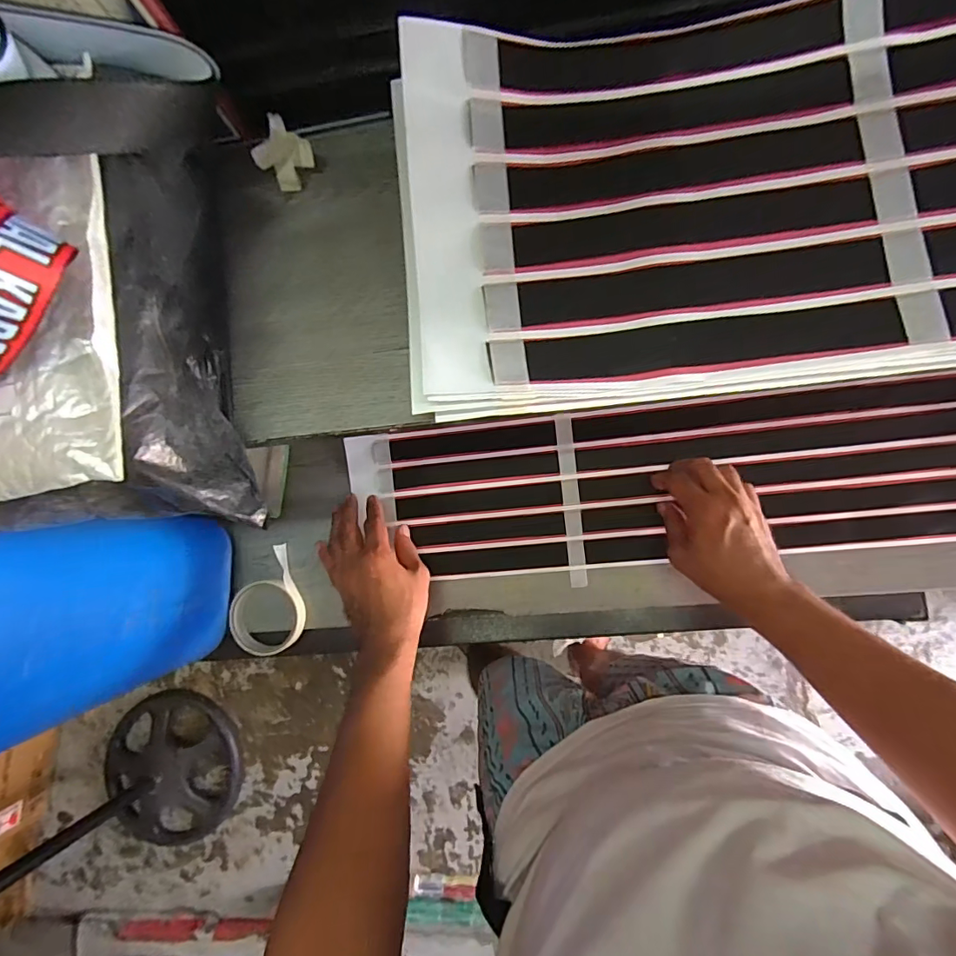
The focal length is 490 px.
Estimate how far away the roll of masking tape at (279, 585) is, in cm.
59.6
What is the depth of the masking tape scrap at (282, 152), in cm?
32.0
